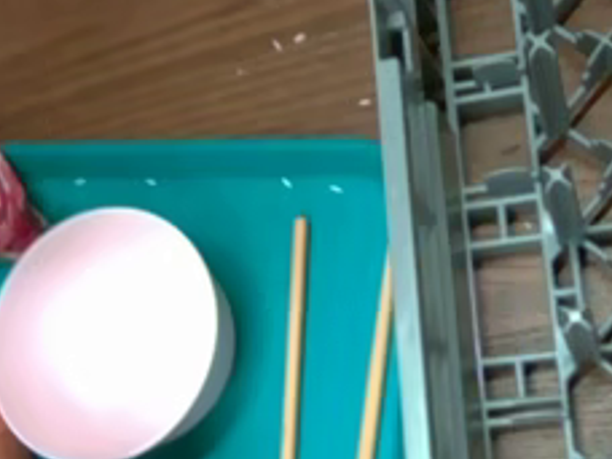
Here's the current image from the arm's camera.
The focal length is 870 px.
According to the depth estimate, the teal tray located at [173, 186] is 47.0 centimetres from the camera.
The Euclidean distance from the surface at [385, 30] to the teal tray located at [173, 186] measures 17.0 centimetres.
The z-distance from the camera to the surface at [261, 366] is 42.2 centimetres.
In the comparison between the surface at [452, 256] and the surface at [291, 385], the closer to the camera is the surface at [452, 256].
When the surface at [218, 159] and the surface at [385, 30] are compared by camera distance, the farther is the surface at [218, 159].
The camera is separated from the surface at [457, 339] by 33.9 centimetres.
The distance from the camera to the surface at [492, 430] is 36.8 centimetres.
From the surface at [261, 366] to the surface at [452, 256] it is 12.0 centimetres.
